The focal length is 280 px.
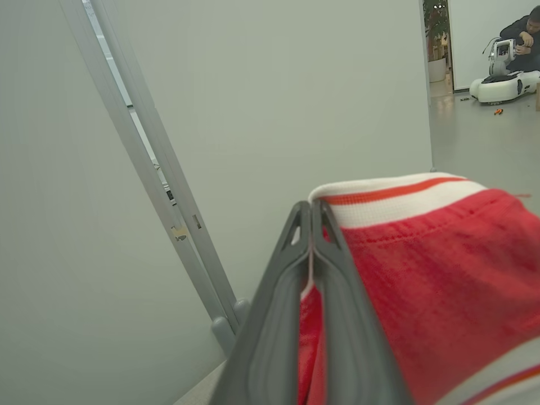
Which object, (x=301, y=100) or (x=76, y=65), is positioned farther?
(x=301, y=100)

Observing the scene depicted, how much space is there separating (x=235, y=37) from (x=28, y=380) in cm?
76.7

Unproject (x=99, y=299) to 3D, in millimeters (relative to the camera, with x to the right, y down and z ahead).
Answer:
(-320, 182, 545)

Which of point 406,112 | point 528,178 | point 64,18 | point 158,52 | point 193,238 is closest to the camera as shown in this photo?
point 64,18

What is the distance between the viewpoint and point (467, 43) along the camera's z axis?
9.518 feet

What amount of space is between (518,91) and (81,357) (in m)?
3.80

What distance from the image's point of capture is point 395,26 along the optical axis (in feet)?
2.90

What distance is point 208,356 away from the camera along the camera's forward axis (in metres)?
0.70

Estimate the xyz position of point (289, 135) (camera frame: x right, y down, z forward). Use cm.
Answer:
(5.2, -18.0, 72.7)

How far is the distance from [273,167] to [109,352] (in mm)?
530

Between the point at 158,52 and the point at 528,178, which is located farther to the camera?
the point at 528,178

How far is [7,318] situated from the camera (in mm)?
470

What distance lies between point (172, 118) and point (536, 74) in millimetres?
3593

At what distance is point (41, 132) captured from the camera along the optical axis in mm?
462

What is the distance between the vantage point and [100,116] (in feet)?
1.66

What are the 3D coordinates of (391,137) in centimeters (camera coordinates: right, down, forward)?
(45.3, -24.3, 97.5)

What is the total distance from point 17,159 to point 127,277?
0.27m

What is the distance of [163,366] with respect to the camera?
63.8 cm

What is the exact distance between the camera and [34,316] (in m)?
0.49

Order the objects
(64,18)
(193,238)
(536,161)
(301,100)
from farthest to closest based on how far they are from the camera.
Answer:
(536,161) > (301,100) > (193,238) > (64,18)

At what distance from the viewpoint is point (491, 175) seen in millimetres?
1496

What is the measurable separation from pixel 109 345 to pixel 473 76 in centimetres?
409.7

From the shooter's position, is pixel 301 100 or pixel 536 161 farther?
pixel 536 161
